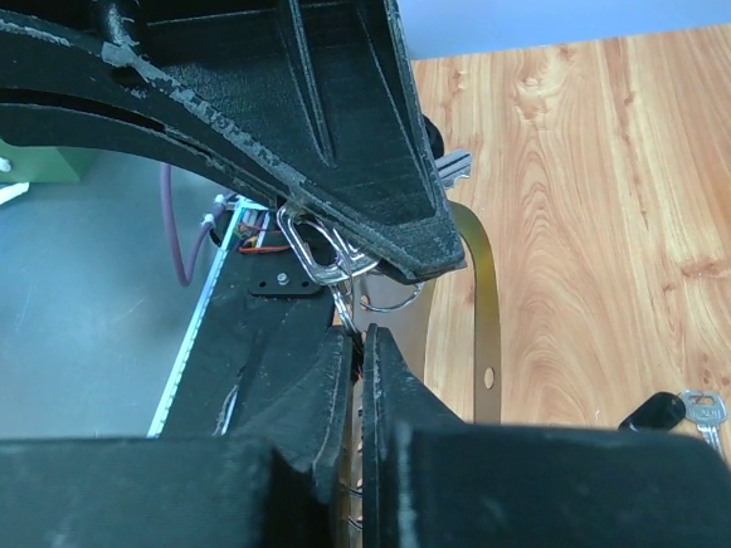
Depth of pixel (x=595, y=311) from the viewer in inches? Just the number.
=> 15.9
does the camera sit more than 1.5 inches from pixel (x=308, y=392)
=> yep
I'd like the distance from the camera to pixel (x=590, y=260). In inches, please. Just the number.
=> 17.0
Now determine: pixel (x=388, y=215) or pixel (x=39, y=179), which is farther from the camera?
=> pixel (x=39, y=179)
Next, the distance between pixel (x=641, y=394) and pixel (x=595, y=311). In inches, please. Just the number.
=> 2.7
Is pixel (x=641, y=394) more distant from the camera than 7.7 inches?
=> yep
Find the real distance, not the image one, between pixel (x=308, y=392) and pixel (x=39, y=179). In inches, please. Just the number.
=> 27.3
